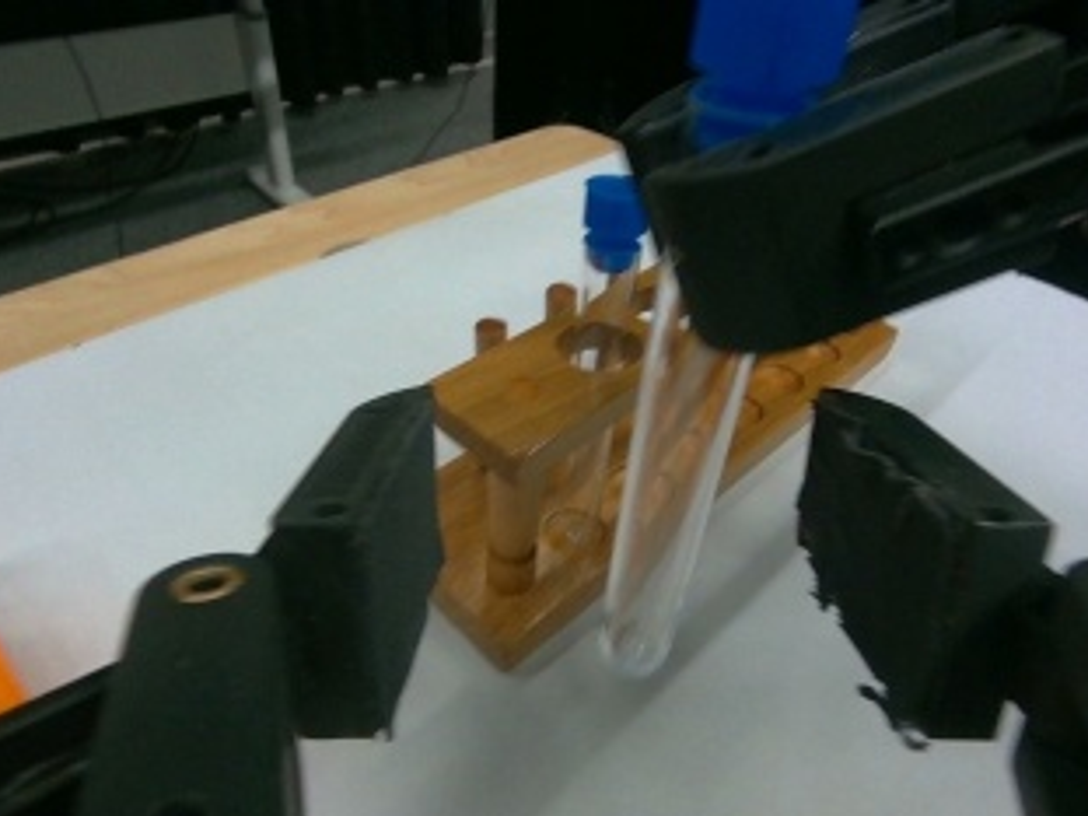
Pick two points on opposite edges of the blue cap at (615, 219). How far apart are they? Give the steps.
Physical span ≈ 2.2 cm
Opposite edges: (615, 176), (615, 271)
Span in pixels = 271 - 176 = 95 px
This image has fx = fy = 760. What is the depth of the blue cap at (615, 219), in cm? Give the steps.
Depth = focal length * physical span / span in pixels = 760 * 2.2 / 95 = 17.6 cm
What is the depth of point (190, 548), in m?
0.246
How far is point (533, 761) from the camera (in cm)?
20.1
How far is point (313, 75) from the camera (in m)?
2.146
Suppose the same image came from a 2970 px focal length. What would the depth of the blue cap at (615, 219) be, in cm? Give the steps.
Depth = focal length * physical span / span in pixels = 2970 * 2.2 / 95 = 68.8 cm
